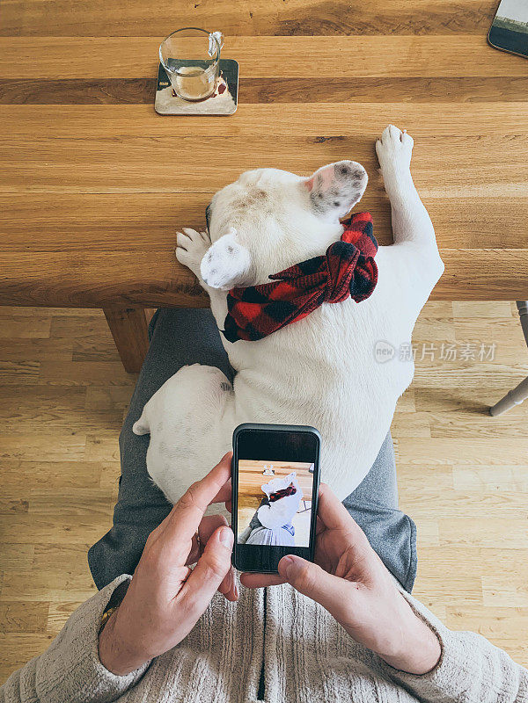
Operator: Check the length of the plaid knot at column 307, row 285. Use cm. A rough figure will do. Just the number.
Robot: 17
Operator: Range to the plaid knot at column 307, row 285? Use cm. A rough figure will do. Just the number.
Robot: 77
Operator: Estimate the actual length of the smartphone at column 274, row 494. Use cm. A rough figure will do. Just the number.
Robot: 13
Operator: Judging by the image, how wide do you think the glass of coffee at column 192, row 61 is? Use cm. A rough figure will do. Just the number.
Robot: 8
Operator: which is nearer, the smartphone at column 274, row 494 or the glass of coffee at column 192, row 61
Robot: smartphone
